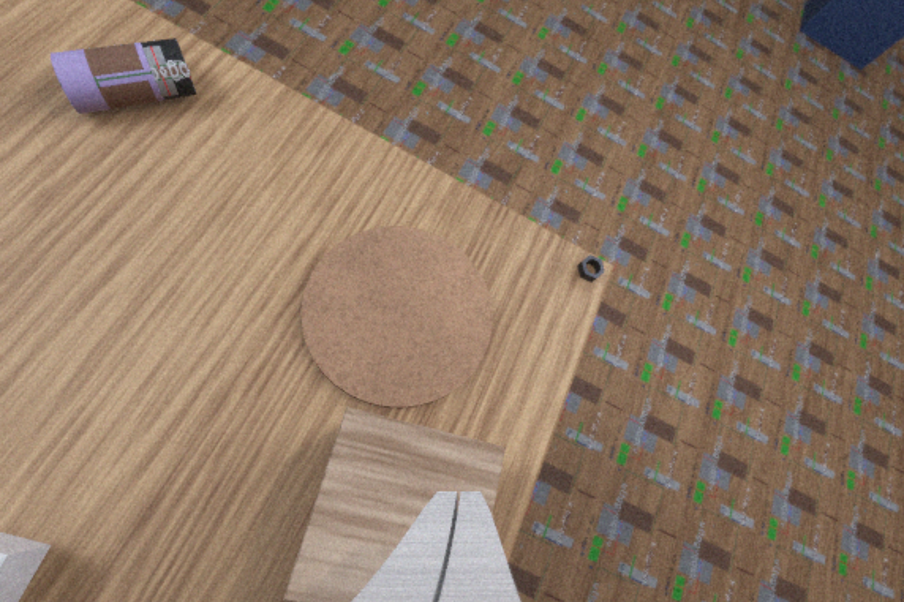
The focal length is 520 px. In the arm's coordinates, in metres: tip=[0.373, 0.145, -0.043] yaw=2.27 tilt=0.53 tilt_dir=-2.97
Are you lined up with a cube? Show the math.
Cube: pixel (380, 500)
Where the gripper would land: (433, 510)
Gap right in the image: about -0.019 m
Gap up in the image: about 0.004 m
Image right, in the arm's axes = (cos(yaw), sin(yaw)) = (cos(2.27), sin(2.27)) = (-0.644, 0.765)
Image up, in the arm's axes = (-sin(yaw), cos(yaw)) = (-0.765, -0.644)
Move = gap right * image right + gap up * image up = -0.019 * (-0.644, 0.765) + 0.004 * (-0.765, -0.644) = (0.009, -0.017) m
New position = tip + move = (0.373, 0.145) + (0.009, -0.017) = (0.382, 0.128) m
Length of the move = sqrt(0.009^2 + (-0.017)^2) = 0.019 m
Lined up (within 0.02 m)? 0.019 < 0.02, so yes
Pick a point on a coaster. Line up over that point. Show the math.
Coaster: pixel (397, 316)
Where the gripper would land: (433, 510)
Gap right in the image: about -0.012 m
Gap up in the image: about 0.084 m
Image right, in the arm's axes = (cos(yaw), sin(yaw)) = (cos(2.27), sin(2.27)) = (-0.644, 0.765)
Image up, in the arm's axes = (-sin(yaw), cos(yaw)) = (-0.765, -0.644)
Move = gap right * image right + gap up * image up = -0.012 * (-0.644, 0.765) + 0.084 * (-0.765, -0.644) = (-0.057, -0.063) m
New position = tip + move = (0.373, 0.145) + (-0.057, -0.063) = (0.316, 0.082) m
Length of the move = sqrt((-0.057)^2 + (-0.063)^2) = 0.085 m
Already lined up (within 0.02 m)? 0.085 >= 0.02, so no
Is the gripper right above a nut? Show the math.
Nut: pixel (595, 264)
Where the gripper would land: (433, 510)
Gap right in the image: about 0.099 m
Gap up in the image: about 0.125 m
Image right, in the arm's axes = (cos(yaw), sin(yaw)) = (cos(2.27), sin(2.27)) = (-0.644, 0.765)
Image up, in the arm's axes = (-sin(yaw), cos(yaw)) = (-0.765, -0.644)
Move = gap right * image right + gap up * image up = 0.099 * (-0.644, 0.765) + 0.125 * (-0.765, -0.644) = (-0.159, -0.005) m
New position = tip + move = (0.373, 0.145) + (-0.159, -0.005) = (0.214, 0.140) m
Length of the move = sqrt((-0.159)^2 + (-0.005)^2) = 0.159 m
Lined up (within 0.02 m)? 0.159 >= 0.02, so no
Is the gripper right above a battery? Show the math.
Battery: pixel (122, 75)
Where the gripper would land: (433, 510)
Gap right in the image: about -0.142 m
Gap up in the image: about 0.182 m
Image right, in the arm's axes = (cos(yaw), sin(yaw)) = (cos(2.27), sin(2.27)) = (-0.644, 0.765)
Image up, in the arm's axes = (-sin(yaw), cos(yaw)) = (-0.765, -0.644)
Move = gap right * image right + gap up * image up = -0.142 * (-0.644, 0.765) + 0.182 * (-0.765, -0.644) = (-0.048, -0.226) m
New position = tip + move = (0.373, 0.145) + (-0.048, -0.226) = (0.325, -0.081) m
Length of the move = sqrt((-0.048)^2 + (-0.226)^2) = 0.231 m
Lined up (within 0.02 m)? 0.231 >= 0.02, so no
